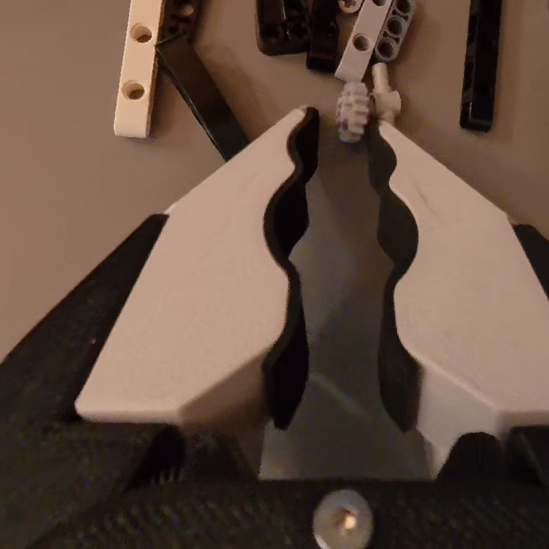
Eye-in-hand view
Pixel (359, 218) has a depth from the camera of 15.1 cm.
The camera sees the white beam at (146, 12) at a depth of 13.4 cm.
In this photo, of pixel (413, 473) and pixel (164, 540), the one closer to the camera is pixel (164, 540).
